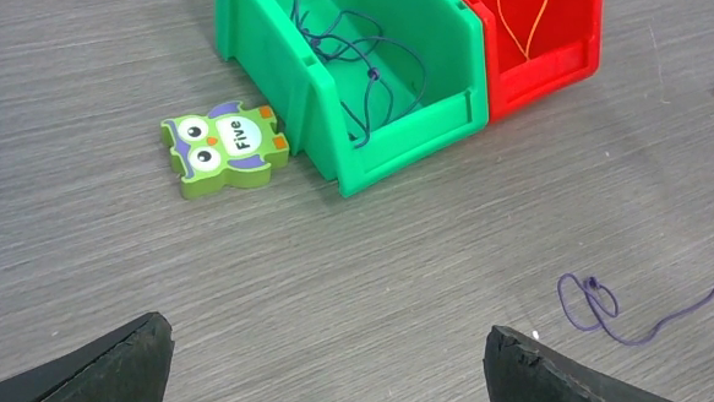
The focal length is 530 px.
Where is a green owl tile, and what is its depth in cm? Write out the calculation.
Pixel: (228, 147)
Opposite edges: (172, 164), (282, 134)
Apparent size = √((282 − 172)² + (164 − 134)²) = 114 px
True size ≈ 6.9 cm
Depth = focal length × true size / apparent size = 530 × 6.9 / 114 = 32.1 cm
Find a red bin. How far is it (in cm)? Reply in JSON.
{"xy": [523, 77], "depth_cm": 36.0}
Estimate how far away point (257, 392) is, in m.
0.28
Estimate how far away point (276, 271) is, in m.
0.31
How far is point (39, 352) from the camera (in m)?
0.27
